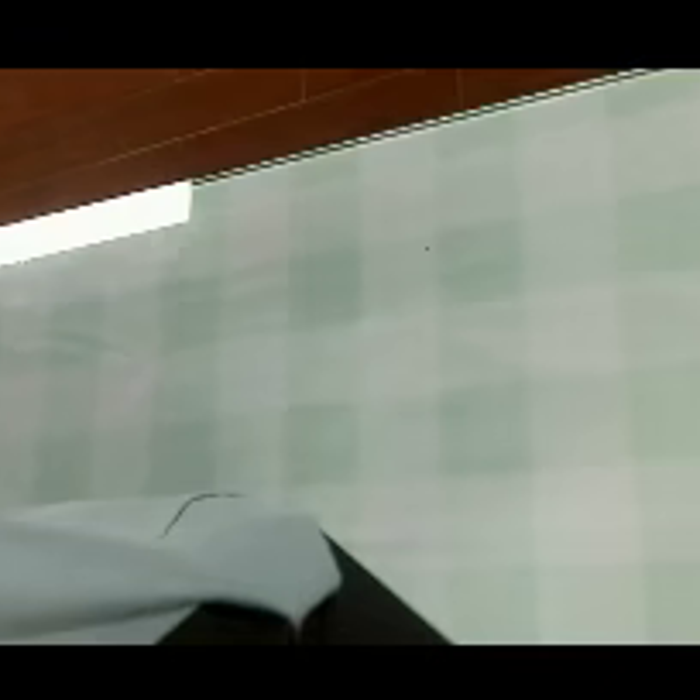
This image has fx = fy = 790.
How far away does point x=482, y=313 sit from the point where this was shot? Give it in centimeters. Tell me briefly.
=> The camera sees point x=482, y=313 at a depth of 35.6 centimeters.
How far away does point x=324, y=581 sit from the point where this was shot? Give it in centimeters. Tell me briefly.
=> The camera sees point x=324, y=581 at a depth of 15.9 centimeters.
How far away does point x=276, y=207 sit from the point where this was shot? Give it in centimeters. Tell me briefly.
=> The camera sees point x=276, y=207 at a depth of 41.2 centimeters.
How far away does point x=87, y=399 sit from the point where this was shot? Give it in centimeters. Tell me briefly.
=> The camera sees point x=87, y=399 at a depth of 42.6 centimeters.
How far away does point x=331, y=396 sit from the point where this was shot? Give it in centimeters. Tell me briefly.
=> The camera sees point x=331, y=396 at a depth of 37.2 centimeters.
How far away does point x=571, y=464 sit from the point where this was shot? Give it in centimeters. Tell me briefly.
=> The camera sees point x=571, y=464 at a depth of 32.6 centimeters.
